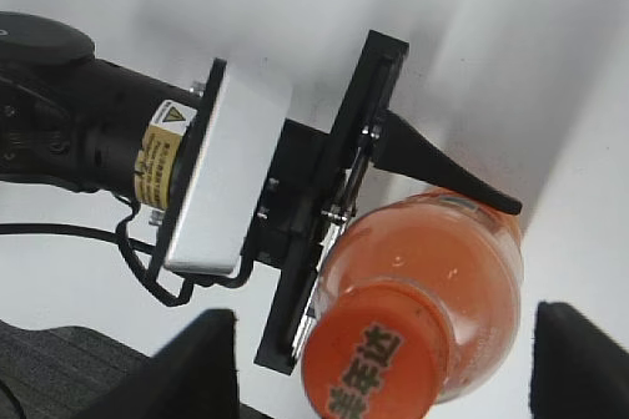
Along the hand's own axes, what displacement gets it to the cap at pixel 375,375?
left 0.2 centimeters, then down 0.4 centimeters, then back 0.1 centimeters
